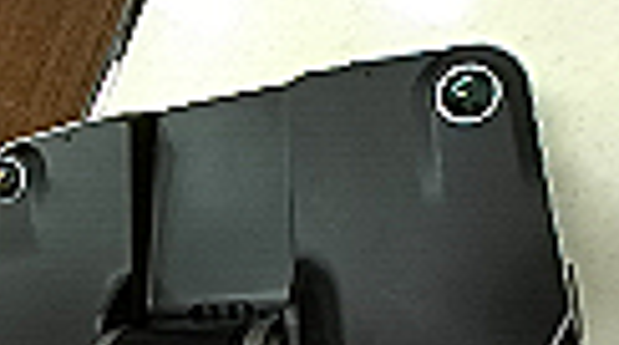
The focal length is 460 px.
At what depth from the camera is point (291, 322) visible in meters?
0.406

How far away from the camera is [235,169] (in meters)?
0.512

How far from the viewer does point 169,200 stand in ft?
1.728

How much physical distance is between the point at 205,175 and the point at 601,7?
61.7cm

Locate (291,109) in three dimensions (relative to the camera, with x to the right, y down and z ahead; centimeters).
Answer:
(-1.8, -6.5, 47.4)

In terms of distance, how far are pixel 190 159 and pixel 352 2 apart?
1.353 ft

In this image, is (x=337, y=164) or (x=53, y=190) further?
(x=53, y=190)

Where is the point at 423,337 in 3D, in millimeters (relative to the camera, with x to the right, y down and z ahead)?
(100, 146, 399)

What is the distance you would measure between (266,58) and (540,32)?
42.7cm

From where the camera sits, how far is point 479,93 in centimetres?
42.5

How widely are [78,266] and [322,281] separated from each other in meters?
0.282

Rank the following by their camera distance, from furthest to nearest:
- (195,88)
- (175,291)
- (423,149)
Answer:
1. (195,88)
2. (175,291)
3. (423,149)

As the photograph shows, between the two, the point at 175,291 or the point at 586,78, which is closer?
the point at 175,291

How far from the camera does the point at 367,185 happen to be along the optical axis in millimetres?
439

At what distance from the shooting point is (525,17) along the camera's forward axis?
27.94 inches

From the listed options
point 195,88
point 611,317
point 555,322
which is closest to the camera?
point 555,322

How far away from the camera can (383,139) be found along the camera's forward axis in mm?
442

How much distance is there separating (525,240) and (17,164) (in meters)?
0.569

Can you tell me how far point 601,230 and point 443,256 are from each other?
1.215 feet

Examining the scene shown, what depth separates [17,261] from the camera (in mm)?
532

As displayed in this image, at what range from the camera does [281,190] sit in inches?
19.08

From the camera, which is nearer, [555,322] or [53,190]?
[555,322]

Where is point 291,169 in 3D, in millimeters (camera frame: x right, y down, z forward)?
(-18, -2, 467)
